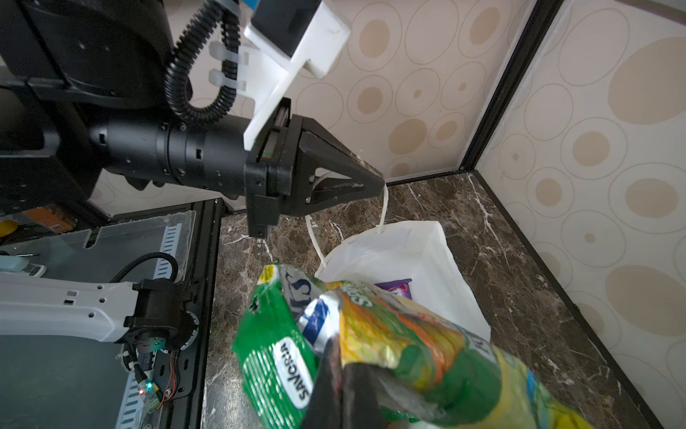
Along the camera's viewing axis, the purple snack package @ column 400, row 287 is 15.6 inches out.
